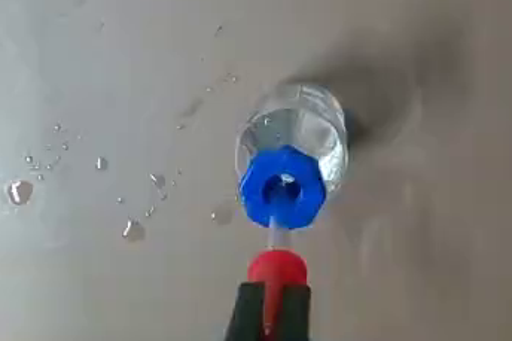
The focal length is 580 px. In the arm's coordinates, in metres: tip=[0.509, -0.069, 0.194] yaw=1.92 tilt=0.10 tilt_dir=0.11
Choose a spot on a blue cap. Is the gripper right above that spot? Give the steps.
Blue cap: at (282, 183)
Where the gripper would land: (293, 197)
Error right in the picture ≈ -0.005 m
Error up in the picture ≈ 0.004 m
Picture right, in the arm's axes = (cos(yaw), sin(yaw)) = (cos(1.92), sin(1.92)) = (-0.342, 0.940)
Picture up, in the arm's axes = (-sin(yaw), cos(yaw)) = (-0.940, -0.342)
Move = error right · picture right + error up · picture up = -0.005 · (-0.342, 0.940) + 0.004 · (-0.940, -0.342) = (-0.002, -0.006) m
Target = tip + move = (0.509, -0.069) + (-0.002, -0.006) = (0.507, -0.075) m
Length of the move = √((-0.002)² + (-0.006)²) = 0.006 m
Lined up (within 0.02 m)? 0.006 < 0.02, so yes
